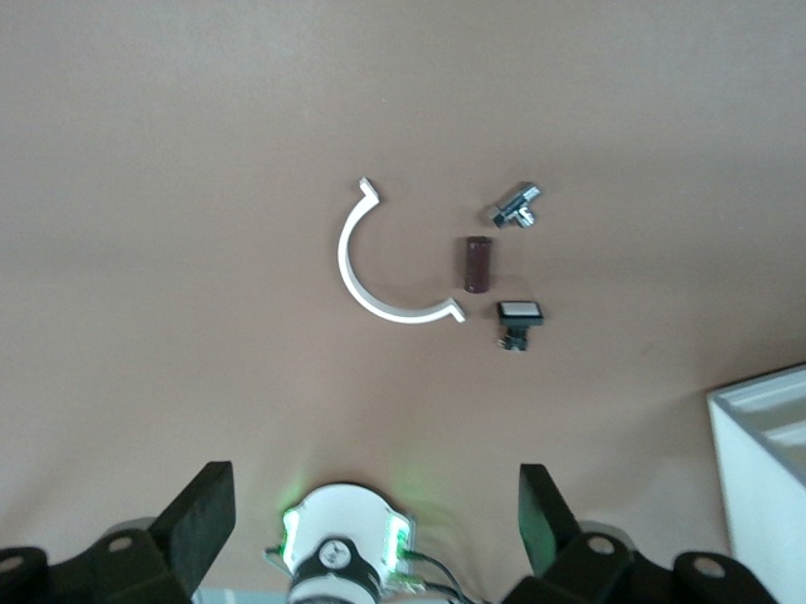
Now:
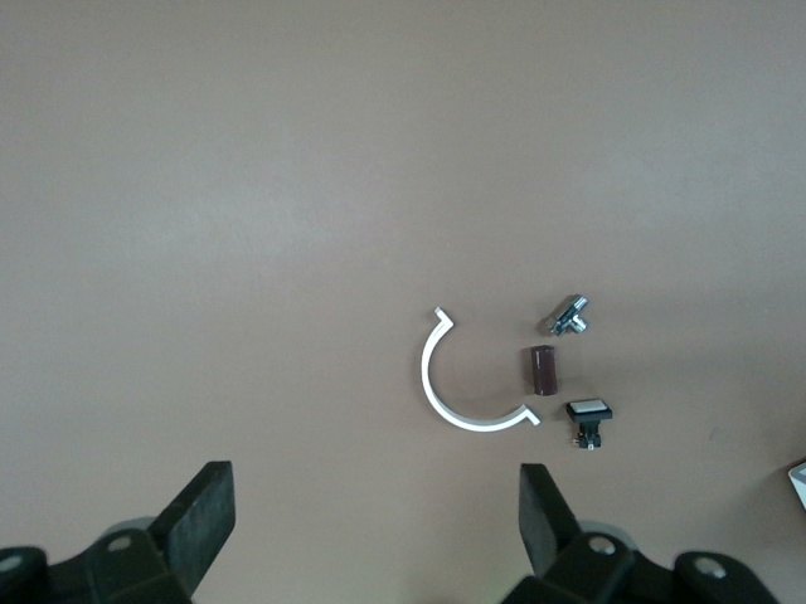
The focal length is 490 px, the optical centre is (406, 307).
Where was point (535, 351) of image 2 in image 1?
[471, 243]
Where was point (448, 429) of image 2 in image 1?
[364, 315]
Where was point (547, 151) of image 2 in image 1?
out of view
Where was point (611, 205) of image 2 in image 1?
[593, 73]
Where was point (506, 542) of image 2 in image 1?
[416, 428]
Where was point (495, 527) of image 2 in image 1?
[406, 413]
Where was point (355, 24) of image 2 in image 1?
out of view
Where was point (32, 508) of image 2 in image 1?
out of view
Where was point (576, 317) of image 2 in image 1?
[523, 210]
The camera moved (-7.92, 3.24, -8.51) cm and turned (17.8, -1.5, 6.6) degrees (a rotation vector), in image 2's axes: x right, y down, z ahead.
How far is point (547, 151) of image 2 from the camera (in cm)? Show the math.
Match in image 1: out of view, so can't triangulate
Depth by eye ≈ 61.7 cm
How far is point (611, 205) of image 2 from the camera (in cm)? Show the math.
Match in image 1: (593, 73)
Lens distortion: small
Without the rotation = (593, 73) rotated by (-17.8, 1.5, -6.6) degrees = (572, 221)
Parallax in x = 572 - 611 = -39 px
Pixels from centre = 572 - 406 = 166 px
Depth = (focal length * move right - pixels from centre * move ahead) / parallax = (490 * (-7.92) - 166 * (-8.51)) / (-39) = (-3880.8 - (-1412.66)) / (-39) = -2468.14 / (-39) = 63.3 cm
